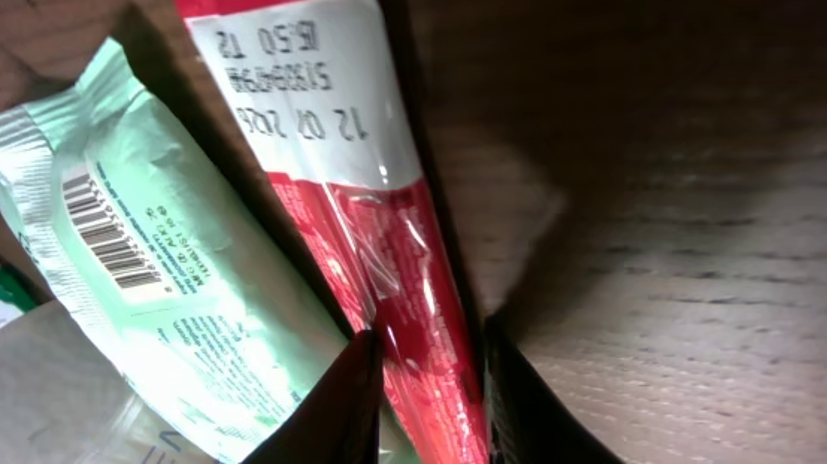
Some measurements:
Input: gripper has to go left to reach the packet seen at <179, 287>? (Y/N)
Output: Y
